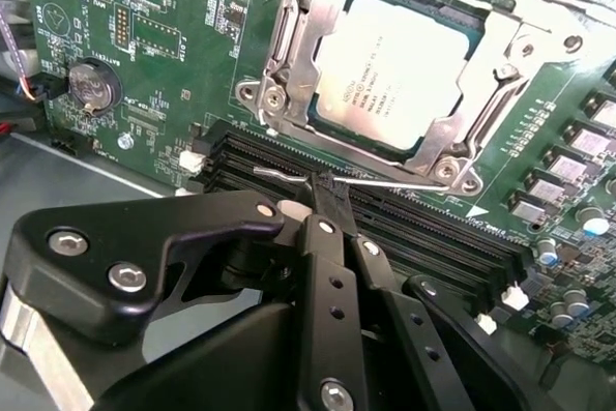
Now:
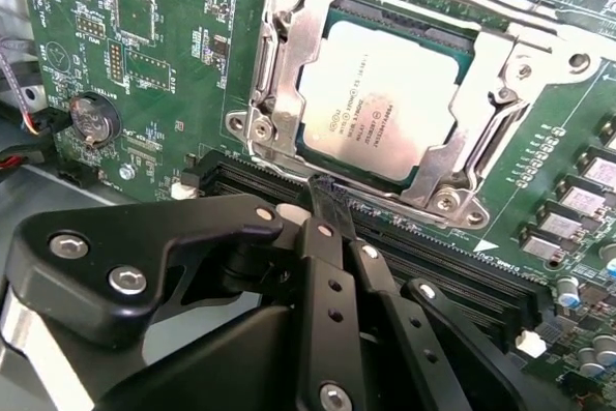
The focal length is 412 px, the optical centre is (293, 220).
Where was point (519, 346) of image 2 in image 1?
[504, 300]
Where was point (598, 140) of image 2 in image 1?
[583, 114]
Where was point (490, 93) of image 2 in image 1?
[494, 69]
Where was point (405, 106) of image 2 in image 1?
[415, 79]
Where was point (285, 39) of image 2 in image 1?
[305, 11]
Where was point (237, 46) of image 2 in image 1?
[253, 16]
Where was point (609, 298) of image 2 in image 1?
[580, 256]
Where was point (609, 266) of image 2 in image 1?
[585, 227]
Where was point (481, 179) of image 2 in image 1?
[480, 149]
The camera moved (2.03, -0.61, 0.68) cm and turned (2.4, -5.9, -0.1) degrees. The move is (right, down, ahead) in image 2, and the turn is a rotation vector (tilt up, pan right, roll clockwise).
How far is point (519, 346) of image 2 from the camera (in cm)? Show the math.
In image 1: (504, 300)
Lens distortion: small
Corrected for the turn = (504, 300) rotated by (-2.4, 5.9, 0.1) degrees = (563, 324)
Shift in x = 563 - 519 = 44 px
Pixels from centre = 563 - 293 = 270 px
Depth = (focal length * move right - pixels from centre * move ahead) / shift = (412 * 2.03 - 270 * 0.68) / 44 = (836.36 - 183.6) / 44 = 652.76 / 44 = 14.8 cm
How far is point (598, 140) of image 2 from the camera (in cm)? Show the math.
In image 1: (583, 114)
Lens distortion: small
Corrected for the turn = (583, 114) rotated by (-2.4, 5.9, 0.1) degrees = (648, 125)
Shift in x = 648 - 598 = 50 px
Pixels from centre = 648 - 293 = 355 px
Depth = (focal length * move right - pixels from centre * move ahead) / shift = (412 * 2.03 - 355 * 0.68) / 50 = (836.36 - 241.4) / 50 = 594.96 / 50 = 11.9 cm
